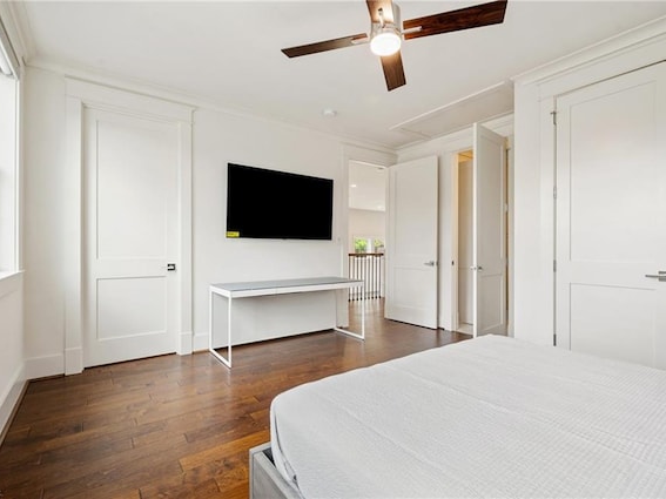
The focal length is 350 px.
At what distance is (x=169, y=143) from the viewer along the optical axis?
3492mm

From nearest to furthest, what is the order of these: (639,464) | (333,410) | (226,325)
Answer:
(639,464) < (333,410) < (226,325)

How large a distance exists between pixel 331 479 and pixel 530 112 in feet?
10.9

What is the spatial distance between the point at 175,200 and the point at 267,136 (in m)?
1.29

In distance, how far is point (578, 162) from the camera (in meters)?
2.74

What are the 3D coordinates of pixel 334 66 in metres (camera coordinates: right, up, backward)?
(0.01, 1.55, -2.92)

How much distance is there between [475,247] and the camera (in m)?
3.19

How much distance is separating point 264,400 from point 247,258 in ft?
6.00

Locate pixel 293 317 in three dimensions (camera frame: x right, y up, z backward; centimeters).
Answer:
(-49, -84, -426)

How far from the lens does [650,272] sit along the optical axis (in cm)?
241

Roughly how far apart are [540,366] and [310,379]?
1.86m

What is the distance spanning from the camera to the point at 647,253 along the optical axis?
2.42m

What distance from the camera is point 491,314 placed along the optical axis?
3913 mm

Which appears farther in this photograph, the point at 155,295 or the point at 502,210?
the point at 502,210

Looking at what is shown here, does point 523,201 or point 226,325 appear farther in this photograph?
point 226,325

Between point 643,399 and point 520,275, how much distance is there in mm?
2021

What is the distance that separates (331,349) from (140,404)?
74.0 inches

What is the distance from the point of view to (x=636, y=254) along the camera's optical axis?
248 centimetres

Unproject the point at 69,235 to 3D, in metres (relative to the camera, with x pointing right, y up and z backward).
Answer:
(-2.24, 0.12, -2.97)

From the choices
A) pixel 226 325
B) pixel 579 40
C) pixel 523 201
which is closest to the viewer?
pixel 579 40

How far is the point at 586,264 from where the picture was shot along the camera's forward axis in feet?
8.89

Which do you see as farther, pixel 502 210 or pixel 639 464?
pixel 502 210

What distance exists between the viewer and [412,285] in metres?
4.96
